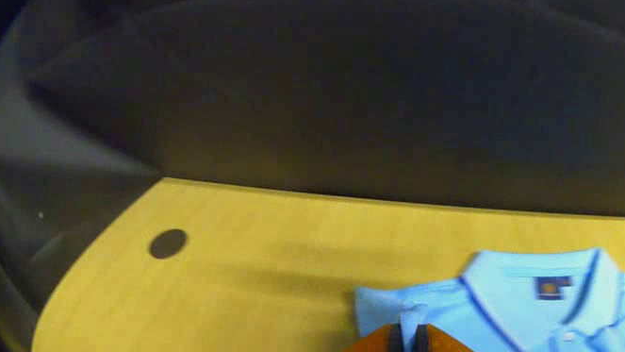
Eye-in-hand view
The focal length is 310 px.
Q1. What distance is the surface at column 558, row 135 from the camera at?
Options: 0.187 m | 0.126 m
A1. 0.187 m

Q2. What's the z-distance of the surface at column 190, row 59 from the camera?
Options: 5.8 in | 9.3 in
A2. 9.3 in

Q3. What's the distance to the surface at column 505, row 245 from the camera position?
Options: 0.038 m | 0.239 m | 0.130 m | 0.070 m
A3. 0.239 m

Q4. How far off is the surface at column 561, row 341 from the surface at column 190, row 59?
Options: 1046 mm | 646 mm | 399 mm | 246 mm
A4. 399 mm

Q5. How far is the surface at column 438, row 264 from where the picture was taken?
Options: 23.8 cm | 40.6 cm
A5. 23.8 cm

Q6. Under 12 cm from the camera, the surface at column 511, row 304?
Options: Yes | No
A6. No

